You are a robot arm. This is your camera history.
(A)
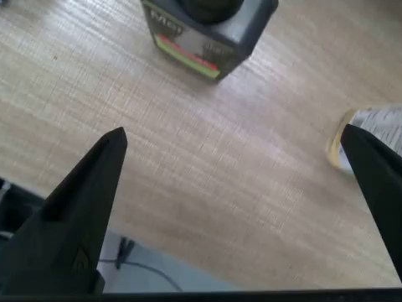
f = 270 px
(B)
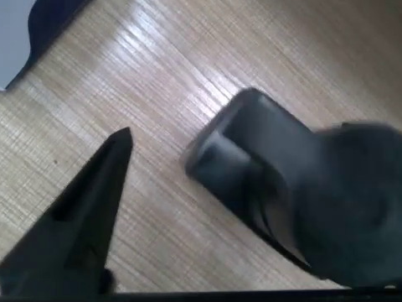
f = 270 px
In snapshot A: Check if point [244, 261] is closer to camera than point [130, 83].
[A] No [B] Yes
[A]
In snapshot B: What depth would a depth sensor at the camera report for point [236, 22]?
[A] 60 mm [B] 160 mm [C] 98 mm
[B]
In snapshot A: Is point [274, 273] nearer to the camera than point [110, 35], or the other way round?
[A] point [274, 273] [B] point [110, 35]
[B]
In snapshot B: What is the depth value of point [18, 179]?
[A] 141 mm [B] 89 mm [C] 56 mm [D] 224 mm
[A]
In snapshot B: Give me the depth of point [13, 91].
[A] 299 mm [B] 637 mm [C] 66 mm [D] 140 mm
[D]
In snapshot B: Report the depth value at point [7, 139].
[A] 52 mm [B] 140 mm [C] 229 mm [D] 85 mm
[B]
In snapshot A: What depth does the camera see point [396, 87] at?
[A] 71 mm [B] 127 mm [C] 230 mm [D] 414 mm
[C]
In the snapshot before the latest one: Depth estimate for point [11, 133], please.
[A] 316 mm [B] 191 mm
[B]
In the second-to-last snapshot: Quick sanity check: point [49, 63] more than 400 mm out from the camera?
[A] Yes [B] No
[B]
